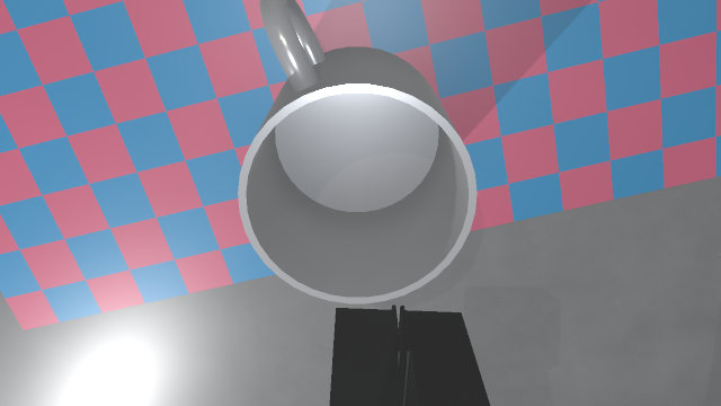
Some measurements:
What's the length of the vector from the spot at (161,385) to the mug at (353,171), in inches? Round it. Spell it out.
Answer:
seven inches
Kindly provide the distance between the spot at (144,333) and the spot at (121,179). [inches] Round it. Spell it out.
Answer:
four inches
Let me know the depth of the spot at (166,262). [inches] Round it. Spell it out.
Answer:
thirteen inches
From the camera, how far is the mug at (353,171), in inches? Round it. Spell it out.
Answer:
twelve inches
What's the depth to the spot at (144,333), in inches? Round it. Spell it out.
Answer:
thirteen inches
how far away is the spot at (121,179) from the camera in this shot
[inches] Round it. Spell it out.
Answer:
twelve inches
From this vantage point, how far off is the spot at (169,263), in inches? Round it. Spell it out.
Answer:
thirteen inches
